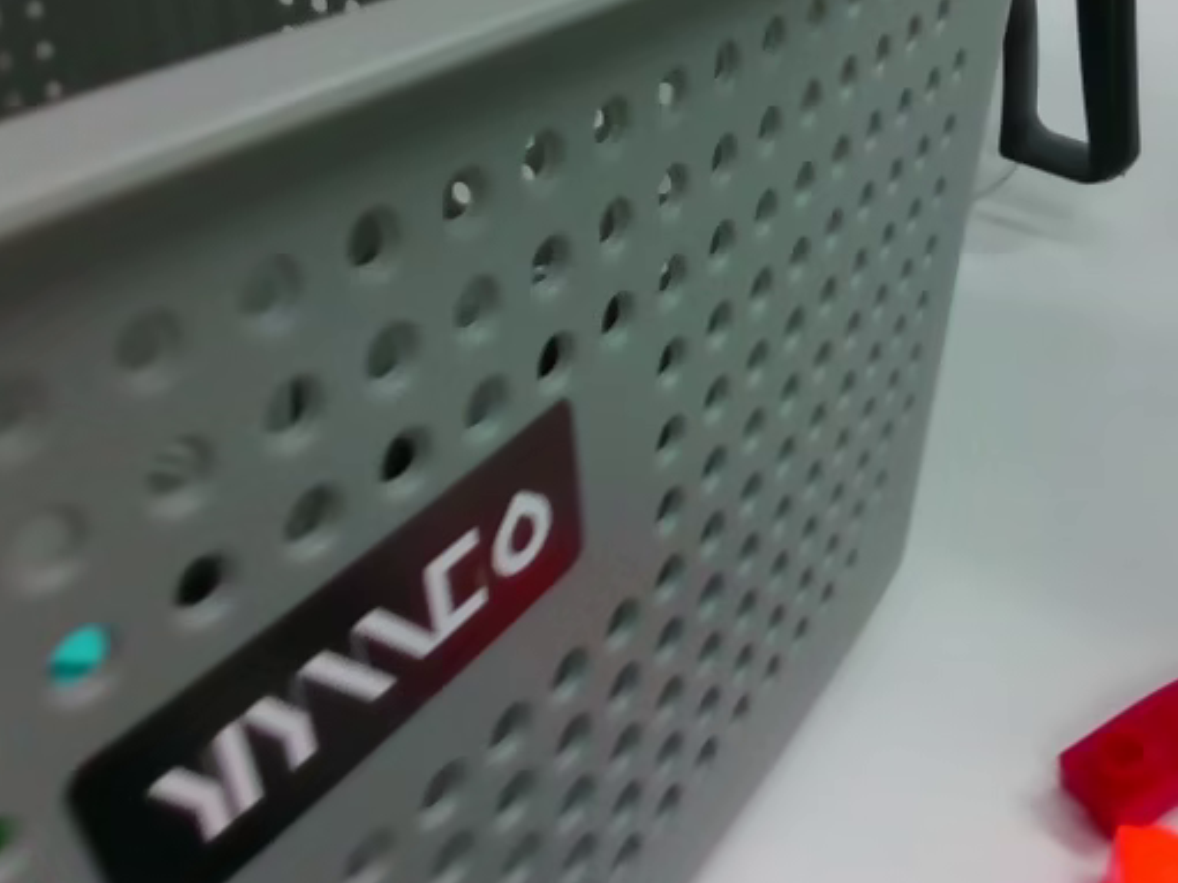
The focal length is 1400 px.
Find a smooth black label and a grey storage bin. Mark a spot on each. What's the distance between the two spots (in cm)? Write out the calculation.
Smooth black label: pixel (180, 803), depth: about 11.0 cm
Grey storage bin: pixel (452, 351), depth: about 12.0 cm
Difference across the image: about 4.0 cm
Depth difference = 12.0 - 11.0 = 1.0 cm
Straight-line distance = sqrt(difference across the image^2 + depth difference^2) = sqrt(4.0^2 + 1.0^2) = 4.1 cm
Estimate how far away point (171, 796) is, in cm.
10.9
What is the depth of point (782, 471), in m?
0.195
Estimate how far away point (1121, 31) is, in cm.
39.5
